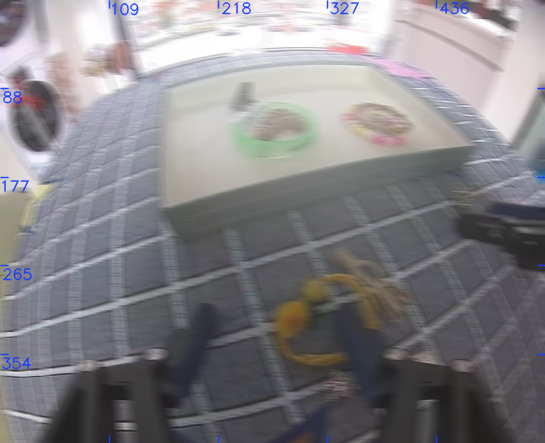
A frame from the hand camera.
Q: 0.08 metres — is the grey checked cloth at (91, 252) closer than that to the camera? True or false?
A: False
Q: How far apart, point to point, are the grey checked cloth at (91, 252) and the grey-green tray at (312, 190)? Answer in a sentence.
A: They're about 0.17 metres apart.
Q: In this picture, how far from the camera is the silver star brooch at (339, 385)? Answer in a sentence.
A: Its depth is about 0.09 metres.
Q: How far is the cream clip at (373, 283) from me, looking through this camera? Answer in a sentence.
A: It's 0.13 metres away.
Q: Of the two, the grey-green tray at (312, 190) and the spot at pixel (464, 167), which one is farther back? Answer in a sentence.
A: The spot at pixel (464, 167) is deeper.
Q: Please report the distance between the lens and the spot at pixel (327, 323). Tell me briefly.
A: Somewhere near 0.12 metres.
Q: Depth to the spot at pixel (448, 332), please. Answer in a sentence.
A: It's 0.11 metres away.
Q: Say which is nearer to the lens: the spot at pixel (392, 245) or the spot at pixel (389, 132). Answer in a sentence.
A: The spot at pixel (392, 245) is nearer the lens.
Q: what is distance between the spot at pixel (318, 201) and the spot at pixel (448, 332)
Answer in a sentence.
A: They're about 0.12 metres apart.
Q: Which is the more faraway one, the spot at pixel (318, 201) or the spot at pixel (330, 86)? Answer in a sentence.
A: The spot at pixel (330, 86) lies farther out.
